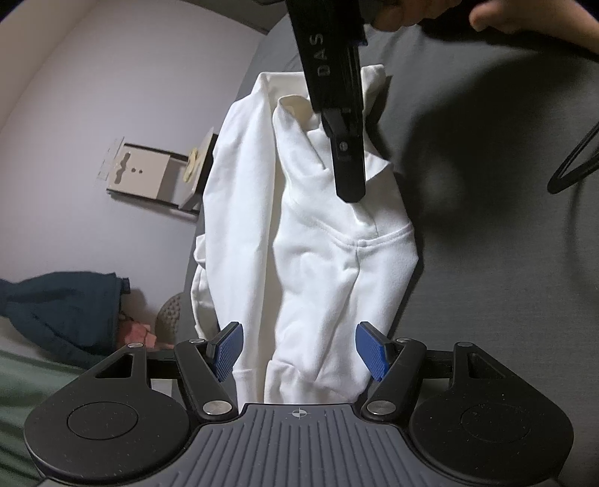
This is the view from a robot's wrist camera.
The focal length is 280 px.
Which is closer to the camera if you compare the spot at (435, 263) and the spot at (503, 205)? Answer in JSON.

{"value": "spot at (503, 205)"}

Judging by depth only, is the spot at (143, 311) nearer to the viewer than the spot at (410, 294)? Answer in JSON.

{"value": false}

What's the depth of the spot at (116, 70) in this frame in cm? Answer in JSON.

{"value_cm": 142.2}

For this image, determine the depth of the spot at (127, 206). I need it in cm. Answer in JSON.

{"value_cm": 157.0}

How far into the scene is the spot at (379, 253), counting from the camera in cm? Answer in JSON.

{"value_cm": 20.8}

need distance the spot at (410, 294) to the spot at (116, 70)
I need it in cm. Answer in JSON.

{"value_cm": 236.7}

